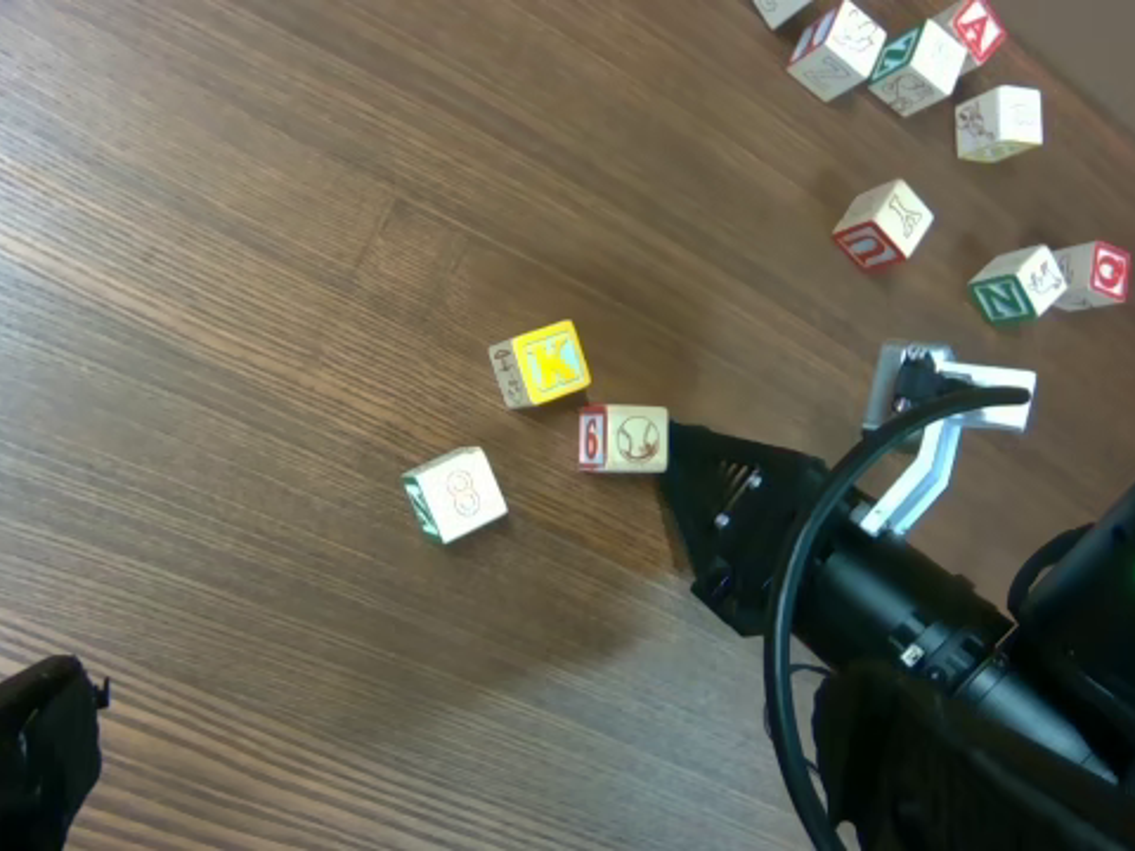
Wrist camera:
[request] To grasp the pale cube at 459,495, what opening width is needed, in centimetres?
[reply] 3 centimetres, roughly.
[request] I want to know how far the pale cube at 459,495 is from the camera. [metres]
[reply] Depth: 0.31 metres.
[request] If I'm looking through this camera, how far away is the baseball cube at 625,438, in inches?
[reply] Maybe 13 inches.
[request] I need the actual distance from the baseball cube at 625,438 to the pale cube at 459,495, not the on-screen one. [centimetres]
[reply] Roughly 8 centimetres.
